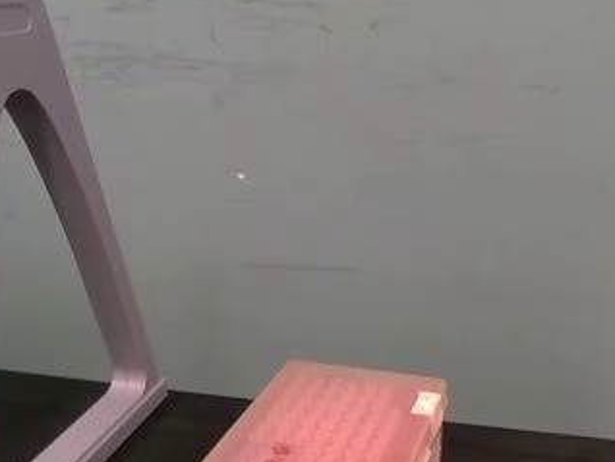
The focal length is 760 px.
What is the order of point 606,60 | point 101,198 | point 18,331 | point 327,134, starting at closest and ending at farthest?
1. point 101,198
2. point 606,60
3. point 327,134
4. point 18,331

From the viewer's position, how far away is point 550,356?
68.3 centimetres

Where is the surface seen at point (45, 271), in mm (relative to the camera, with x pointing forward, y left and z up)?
(806, 266, -42)

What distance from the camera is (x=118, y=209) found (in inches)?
30.14

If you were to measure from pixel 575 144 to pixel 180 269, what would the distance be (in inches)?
15.49

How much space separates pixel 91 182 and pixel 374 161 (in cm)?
33.5

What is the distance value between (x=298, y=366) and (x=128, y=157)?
424mm

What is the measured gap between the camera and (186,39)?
690 millimetres

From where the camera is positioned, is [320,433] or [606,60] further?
[606,60]

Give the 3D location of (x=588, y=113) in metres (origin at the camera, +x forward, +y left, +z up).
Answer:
(0.606, -0.229, 0.097)

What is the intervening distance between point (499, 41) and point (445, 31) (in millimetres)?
45

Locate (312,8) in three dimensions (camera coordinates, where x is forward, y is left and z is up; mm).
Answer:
(649, -5, 186)

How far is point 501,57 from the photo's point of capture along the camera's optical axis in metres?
0.614

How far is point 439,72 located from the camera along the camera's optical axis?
2.077 feet

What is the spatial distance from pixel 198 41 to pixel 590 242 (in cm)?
38.5

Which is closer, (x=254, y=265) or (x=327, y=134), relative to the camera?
(x=327, y=134)

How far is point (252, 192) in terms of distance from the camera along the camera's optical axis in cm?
71.9

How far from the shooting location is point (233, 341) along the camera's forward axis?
0.779 m

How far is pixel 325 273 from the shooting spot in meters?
0.723

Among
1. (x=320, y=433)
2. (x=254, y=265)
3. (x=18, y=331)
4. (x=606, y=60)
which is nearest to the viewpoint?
(x=320, y=433)

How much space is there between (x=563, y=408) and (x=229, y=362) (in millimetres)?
337

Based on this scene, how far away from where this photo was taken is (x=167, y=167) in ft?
2.417
